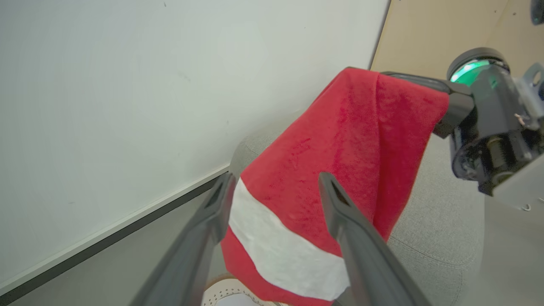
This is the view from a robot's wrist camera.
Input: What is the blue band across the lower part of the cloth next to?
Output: The band across the lower part of the cloth is white, not blue, and it has red on either side of it.
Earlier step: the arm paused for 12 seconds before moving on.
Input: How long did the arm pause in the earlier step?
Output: 12 seconds
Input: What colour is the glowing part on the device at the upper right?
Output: Green
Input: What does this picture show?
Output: A red and white cloth hangs from a dark gripper-like device in front of a rounded grey surface, beside a plain pale panel, with two dark gripper fingers at the bottom edge.
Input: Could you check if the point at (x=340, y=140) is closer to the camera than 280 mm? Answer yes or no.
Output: yes
